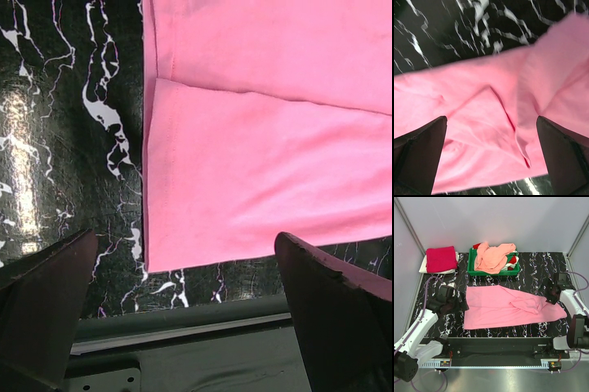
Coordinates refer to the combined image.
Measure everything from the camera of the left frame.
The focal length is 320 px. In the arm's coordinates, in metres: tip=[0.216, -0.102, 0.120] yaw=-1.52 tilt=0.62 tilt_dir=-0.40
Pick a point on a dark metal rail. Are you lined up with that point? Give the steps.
Dark metal rail: at (197, 326)
Going straight down, the gripper lands at: (146, 183)
Gap right in the picture ≈ 0.049 m
Gap up in the picture ≈ -0.156 m
Picture right, in the arm's axes = (cos(yaw), sin(yaw)) = (cos(-1.52), sin(-1.52)) = (0.051, -0.999)
Picture up, in the arm's axes = (-sin(yaw), cos(yaw)) = (0.999, 0.051)
Move = gap right · picture right + gap up · picture up = 0.049 · (0.051, -0.999) + (-0.156) · (0.999, 0.051) = (-0.153, -0.057) m
Goal = tip + move = (0.216, -0.102) + (-0.153, -0.057) = (0.063, -0.159) m
Length of the move = √((-0.153)² + (-0.057)²) = 0.163 m
Lined up (within 0.02 m)? 0.163 ≥ 0.02, so no
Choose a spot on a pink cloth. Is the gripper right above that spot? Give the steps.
Pink cloth: at (295, 147)
Going straight down, the gripper lands at: (146, 183)
Gap right in the picture ≈ 0.131 m
Gap up in the picture ≈ 0.023 m
Picture right, in the arm's axes = (cos(yaw), sin(yaw)) = (cos(-1.52), sin(-1.52)) = (0.051, -0.999)
Picture up, in the arm's axes = (-sin(yaw), cos(yaw)) = (0.999, 0.051)
Move = gap right · picture right + gap up · picture up = 0.131 · (0.051, -0.999) + 0.023 · (0.999, 0.051) = (0.030, -0.130) m
Goal = tip + move = (0.216, -0.102) + (0.030, -0.130) = (0.246, -0.232) m
Length of the move = √(0.030² + (-0.130)²) = 0.133 m
Lined up (within 0.02 m)? 0.133 ≥ 0.02, so no
